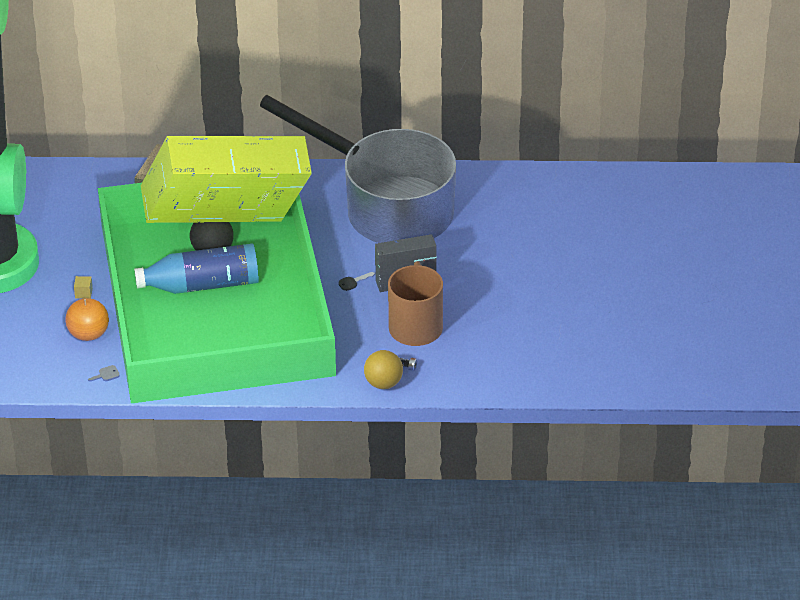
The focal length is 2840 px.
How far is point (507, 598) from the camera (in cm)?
506.3
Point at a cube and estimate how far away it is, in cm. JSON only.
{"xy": [83, 287], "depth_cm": 424.5}
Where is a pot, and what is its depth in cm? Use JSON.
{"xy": [389, 178], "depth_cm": 445.5}
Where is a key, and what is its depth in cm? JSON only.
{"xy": [106, 374], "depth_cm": 413.3}
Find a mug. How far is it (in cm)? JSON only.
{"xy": [415, 305], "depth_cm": 412.3}
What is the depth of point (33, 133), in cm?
474.4
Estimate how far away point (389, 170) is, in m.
4.45
